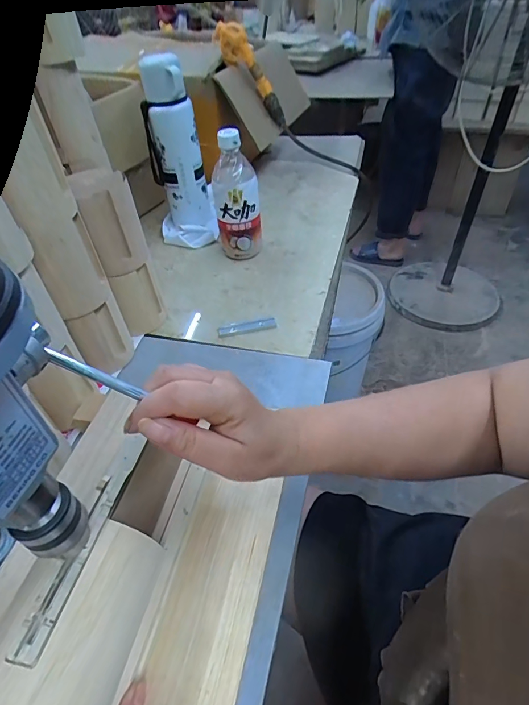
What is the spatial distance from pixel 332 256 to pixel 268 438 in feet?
1.500

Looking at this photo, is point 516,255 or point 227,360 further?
point 516,255

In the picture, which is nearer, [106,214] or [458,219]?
[106,214]

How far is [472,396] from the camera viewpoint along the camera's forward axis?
1.033 ft

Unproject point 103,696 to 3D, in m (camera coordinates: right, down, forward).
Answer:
(-0.089, 0.191, 0.226)

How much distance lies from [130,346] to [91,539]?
1.041ft

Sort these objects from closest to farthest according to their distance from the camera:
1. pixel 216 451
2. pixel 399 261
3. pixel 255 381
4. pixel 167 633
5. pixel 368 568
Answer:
1. pixel 216 451
2. pixel 167 633
3. pixel 368 568
4. pixel 255 381
5. pixel 399 261

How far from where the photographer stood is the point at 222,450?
24.1cm

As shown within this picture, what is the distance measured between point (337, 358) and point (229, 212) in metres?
0.586

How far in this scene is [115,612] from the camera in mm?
247

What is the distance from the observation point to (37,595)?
0.235 m

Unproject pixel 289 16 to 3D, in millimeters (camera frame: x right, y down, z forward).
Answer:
(123, -1675, 2025)

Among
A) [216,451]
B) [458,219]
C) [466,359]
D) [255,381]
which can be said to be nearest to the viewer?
[216,451]

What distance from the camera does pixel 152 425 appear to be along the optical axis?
0.765 feet

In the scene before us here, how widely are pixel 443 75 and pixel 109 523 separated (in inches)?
53.24

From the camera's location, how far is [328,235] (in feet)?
2.287

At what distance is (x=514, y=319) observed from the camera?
1535 millimetres

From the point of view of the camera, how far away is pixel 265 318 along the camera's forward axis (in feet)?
1.856

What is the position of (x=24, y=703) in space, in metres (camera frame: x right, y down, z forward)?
(-0.119, 0.174, 0.202)

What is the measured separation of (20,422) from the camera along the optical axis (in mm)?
171

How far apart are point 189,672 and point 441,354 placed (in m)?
1.326

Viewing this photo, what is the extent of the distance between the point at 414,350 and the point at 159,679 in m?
1.309

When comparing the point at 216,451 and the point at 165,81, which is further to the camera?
the point at 165,81
